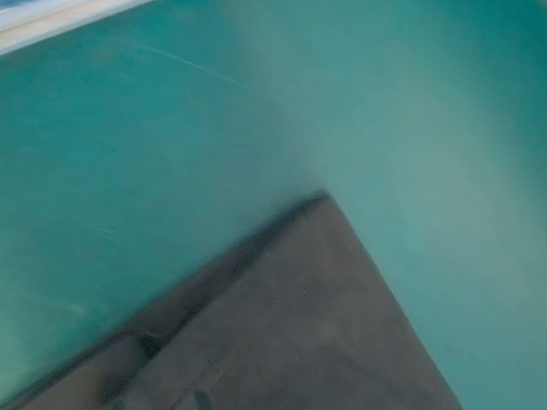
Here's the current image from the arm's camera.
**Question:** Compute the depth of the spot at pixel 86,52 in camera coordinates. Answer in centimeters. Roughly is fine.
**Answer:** 16

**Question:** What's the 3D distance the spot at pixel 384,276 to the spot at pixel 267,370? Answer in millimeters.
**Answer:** 81

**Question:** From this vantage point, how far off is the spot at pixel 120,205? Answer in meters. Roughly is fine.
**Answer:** 0.16

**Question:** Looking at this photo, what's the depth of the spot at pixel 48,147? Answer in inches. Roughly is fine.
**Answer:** 6

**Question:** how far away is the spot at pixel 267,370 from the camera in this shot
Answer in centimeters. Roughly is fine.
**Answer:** 18

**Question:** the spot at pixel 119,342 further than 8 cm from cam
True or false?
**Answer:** true

